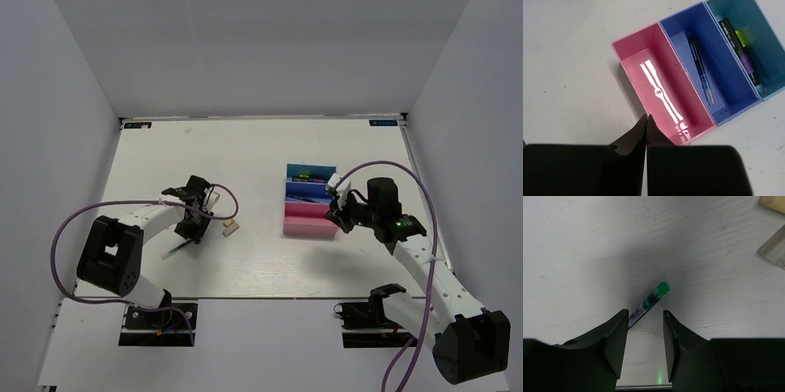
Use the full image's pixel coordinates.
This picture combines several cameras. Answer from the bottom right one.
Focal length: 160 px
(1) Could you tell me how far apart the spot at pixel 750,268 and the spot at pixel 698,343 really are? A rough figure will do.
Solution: Looks like 8 centimetres.
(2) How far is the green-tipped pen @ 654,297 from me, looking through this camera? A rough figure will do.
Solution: 13 centimetres or so.
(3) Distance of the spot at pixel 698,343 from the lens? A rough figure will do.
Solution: Depth: 7 centimetres.
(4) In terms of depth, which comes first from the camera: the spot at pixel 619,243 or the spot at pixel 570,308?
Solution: The spot at pixel 619,243 is the nearer one.
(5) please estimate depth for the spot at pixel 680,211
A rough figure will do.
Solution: Somewhere near 10 centimetres.
